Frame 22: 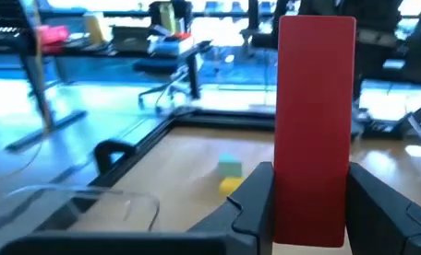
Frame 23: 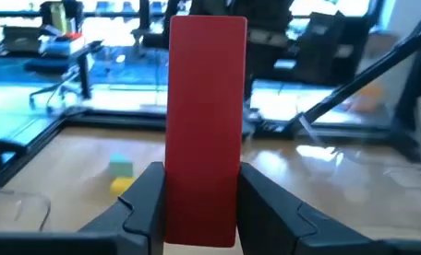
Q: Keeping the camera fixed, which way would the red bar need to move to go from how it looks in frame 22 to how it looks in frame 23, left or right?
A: Left
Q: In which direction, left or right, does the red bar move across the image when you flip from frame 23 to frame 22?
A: Right
